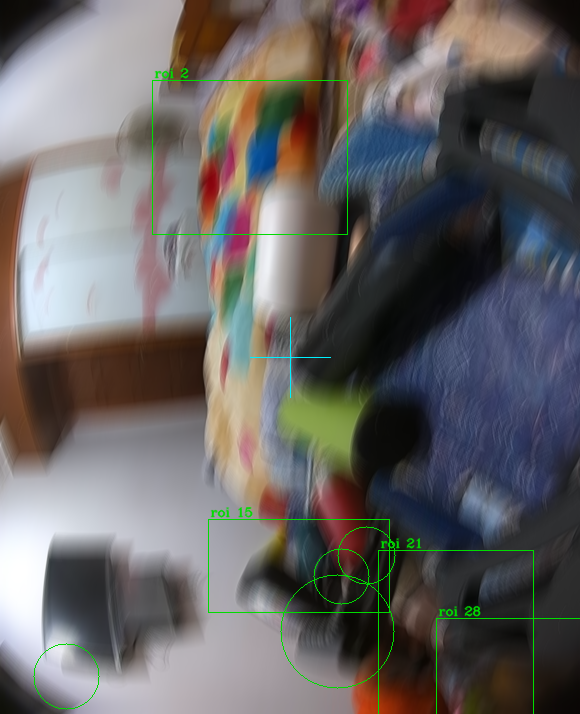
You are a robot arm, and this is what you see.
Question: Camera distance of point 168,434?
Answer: 2.378 metres.

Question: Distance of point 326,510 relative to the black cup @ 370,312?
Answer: 0.195 metres.

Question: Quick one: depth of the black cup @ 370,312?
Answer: 0.169 metres.

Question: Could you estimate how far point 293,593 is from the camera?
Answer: 0.139 metres.

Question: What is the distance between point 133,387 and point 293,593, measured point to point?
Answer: 2.834 metres.

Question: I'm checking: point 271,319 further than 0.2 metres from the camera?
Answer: Yes.

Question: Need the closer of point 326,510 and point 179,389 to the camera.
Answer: Point 326,510.

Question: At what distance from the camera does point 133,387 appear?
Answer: 2.449 metres.

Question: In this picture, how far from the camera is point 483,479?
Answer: 0.146 metres.

